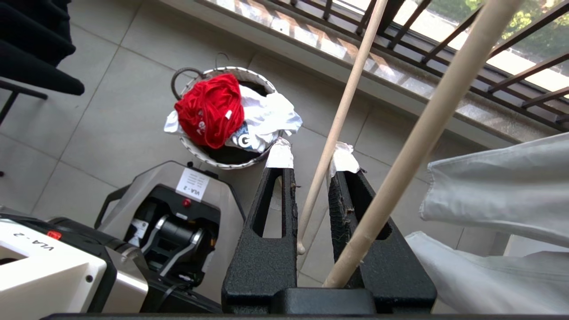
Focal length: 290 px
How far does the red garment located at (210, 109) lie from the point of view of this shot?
Its depth is about 945 mm.

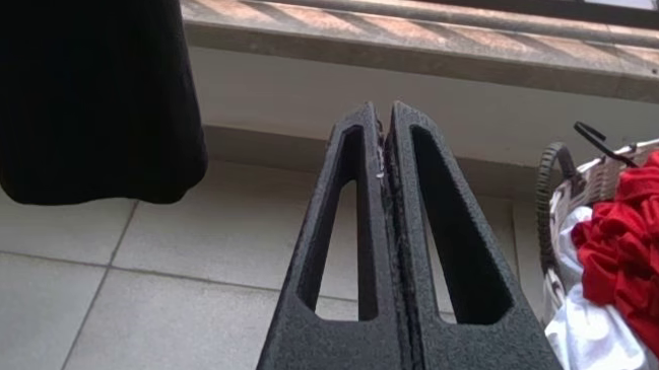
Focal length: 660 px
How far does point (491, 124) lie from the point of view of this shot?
Its depth is about 1048 mm.

